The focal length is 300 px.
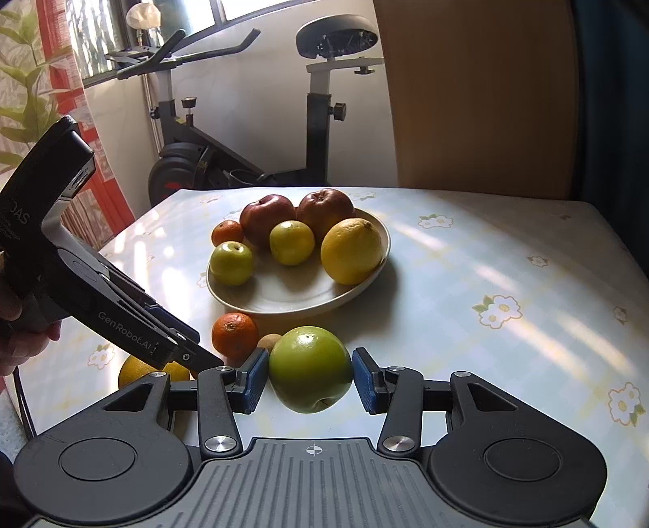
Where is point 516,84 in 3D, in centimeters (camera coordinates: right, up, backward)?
(30.0, 29.3, -29.4)

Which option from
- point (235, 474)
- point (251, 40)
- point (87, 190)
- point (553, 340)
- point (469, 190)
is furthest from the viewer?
point (251, 40)

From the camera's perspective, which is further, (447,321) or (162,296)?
(162,296)

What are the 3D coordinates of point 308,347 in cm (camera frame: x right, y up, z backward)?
(-0.1, -2.5, -12.2)

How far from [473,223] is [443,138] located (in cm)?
16.6

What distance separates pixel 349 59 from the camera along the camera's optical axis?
2.012 ft

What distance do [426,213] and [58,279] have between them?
1.295 feet

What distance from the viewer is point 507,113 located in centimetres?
33.1

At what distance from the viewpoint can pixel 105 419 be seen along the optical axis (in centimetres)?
5.7

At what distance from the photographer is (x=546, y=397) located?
155 mm

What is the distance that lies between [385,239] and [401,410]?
24.5cm

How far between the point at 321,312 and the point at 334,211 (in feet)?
0.404

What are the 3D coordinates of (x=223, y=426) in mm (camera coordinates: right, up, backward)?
(-21, -34, -65)

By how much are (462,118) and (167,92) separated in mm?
967

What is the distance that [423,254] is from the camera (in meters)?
0.308

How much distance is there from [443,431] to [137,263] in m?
0.468

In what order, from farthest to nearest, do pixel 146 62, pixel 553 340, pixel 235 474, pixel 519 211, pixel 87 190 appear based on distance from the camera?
pixel 87 190
pixel 146 62
pixel 519 211
pixel 553 340
pixel 235 474

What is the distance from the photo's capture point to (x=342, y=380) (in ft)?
0.403

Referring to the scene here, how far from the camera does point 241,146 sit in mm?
1209

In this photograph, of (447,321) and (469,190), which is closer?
(447,321)

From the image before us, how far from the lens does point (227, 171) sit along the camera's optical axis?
38.59 inches

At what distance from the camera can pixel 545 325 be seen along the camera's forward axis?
0.655 ft

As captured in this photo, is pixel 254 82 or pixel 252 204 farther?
pixel 254 82
